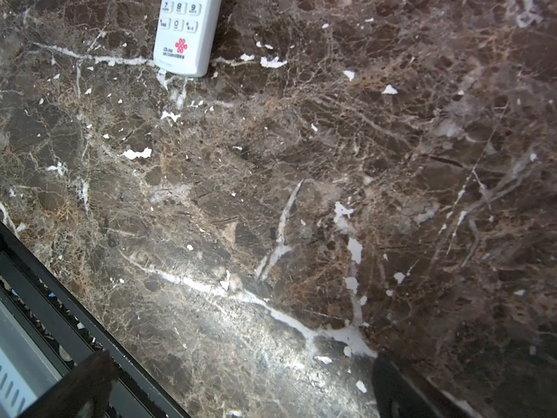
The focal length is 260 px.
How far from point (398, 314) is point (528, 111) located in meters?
0.129

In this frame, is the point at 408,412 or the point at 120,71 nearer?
the point at 408,412

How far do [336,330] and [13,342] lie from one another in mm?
309

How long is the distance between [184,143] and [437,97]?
180 millimetres

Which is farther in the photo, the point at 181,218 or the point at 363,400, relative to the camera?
the point at 181,218

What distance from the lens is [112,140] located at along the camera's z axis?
0.755ft

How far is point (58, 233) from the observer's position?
23.0 centimetres

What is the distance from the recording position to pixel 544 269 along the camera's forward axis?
15.9 centimetres

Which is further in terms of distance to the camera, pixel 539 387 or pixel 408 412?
pixel 539 387

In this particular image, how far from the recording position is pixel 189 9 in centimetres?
19.5

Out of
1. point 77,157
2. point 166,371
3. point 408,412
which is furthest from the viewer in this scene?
point 77,157

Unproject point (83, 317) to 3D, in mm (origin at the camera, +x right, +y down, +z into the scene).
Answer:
(-178, 92, 214)

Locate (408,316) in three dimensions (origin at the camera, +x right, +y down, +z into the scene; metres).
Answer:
(0.075, 0.060, 0.168)

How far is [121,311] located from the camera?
0.206 meters

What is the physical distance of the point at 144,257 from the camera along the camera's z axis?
0.208m

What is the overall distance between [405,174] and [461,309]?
0.256ft

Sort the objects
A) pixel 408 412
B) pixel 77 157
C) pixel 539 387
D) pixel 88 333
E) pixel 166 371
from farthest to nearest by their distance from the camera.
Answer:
pixel 77 157, pixel 88 333, pixel 166 371, pixel 539 387, pixel 408 412

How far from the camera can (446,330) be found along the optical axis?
0.163m

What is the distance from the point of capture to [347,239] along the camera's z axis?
180 mm

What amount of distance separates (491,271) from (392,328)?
0.197 feet

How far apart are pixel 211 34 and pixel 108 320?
236 millimetres

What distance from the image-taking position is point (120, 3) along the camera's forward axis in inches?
9.75

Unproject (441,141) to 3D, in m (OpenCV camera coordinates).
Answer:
(0.096, -0.038, 0.177)
